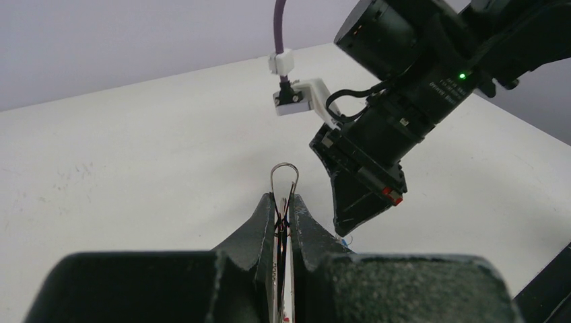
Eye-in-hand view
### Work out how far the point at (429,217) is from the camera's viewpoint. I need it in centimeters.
Approx. 43.3cm

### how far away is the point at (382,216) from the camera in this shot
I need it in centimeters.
Approx. 43.0cm

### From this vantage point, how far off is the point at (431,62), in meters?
Approx. 0.228m

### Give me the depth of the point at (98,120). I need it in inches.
Approx. 21.7in

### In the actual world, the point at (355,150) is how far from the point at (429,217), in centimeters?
Approx. 24.6cm

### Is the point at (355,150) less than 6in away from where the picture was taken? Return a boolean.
False

